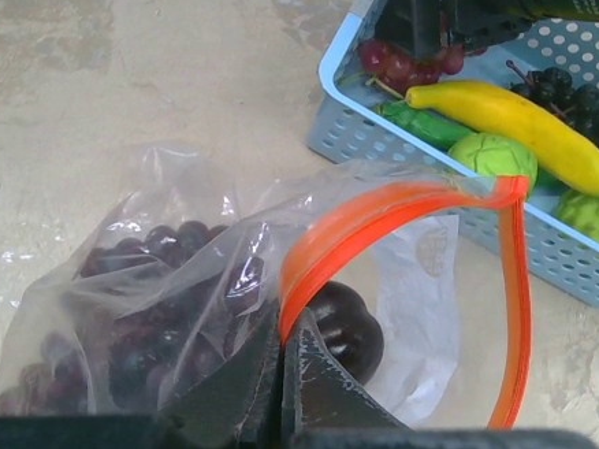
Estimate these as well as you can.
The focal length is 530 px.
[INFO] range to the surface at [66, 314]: 30.3 cm.
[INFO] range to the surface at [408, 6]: 36.4 cm.
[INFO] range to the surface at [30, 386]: 28.4 cm.
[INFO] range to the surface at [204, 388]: 9.1 cm.
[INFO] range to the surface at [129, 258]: 32.1 cm.
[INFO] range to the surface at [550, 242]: 35.7 cm.
